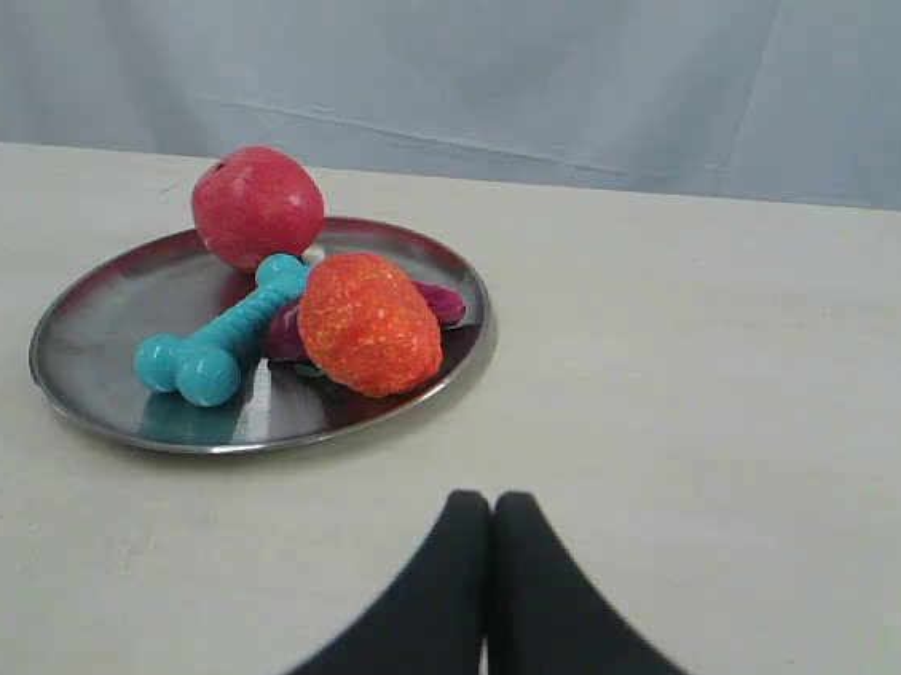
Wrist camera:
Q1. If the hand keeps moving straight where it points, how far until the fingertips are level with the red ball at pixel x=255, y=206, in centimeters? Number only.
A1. 40.7

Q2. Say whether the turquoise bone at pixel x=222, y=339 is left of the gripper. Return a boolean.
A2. True

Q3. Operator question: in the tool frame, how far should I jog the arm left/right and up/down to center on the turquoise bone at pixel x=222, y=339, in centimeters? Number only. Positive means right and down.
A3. [-13.7, 7.3]

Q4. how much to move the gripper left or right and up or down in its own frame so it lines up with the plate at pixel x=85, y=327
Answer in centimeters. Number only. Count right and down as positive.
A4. [-22.9, 7.9]

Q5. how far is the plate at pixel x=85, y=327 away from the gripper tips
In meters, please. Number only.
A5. 0.424

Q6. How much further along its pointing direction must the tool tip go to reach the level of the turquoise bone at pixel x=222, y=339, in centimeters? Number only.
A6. 31.2

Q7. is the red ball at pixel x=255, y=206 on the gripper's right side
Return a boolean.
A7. False

